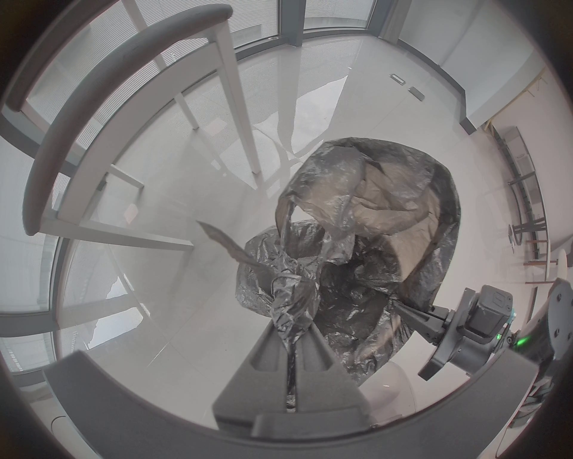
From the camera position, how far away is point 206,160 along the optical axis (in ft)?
1.63

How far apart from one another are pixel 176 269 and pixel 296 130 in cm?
65.7

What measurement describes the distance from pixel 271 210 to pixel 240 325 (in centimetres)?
37.1

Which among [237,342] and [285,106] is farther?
[285,106]

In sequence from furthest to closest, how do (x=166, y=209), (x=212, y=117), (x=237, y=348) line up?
1. (x=212, y=117)
2. (x=166, y=209)
3. (x=237, y=348)

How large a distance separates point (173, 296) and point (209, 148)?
0.54 metres

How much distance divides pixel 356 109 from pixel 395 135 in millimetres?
214

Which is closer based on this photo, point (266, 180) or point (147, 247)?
point (147, 247)

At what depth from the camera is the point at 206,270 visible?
0.44 metres

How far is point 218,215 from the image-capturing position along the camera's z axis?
468 millimetres

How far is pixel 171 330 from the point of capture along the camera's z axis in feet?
1.32

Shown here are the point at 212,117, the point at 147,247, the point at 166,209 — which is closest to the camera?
the point at 147,247

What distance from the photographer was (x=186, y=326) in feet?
1.34

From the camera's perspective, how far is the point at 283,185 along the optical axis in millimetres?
496

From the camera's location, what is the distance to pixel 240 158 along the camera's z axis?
0.50 m

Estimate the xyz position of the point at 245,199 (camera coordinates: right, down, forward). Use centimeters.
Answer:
(-13.1, -9.9, 47.8)

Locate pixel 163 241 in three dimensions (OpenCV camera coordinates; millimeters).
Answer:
(-292, 26, 309)

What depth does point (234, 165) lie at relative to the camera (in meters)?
0.49

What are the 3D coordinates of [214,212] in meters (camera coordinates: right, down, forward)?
(-0.231, -0.059, 0.469)

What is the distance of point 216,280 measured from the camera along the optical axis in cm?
43.8

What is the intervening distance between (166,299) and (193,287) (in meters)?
0.13

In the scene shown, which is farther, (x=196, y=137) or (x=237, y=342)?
(x=196, y=137)

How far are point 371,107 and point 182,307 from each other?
1150 millimetres
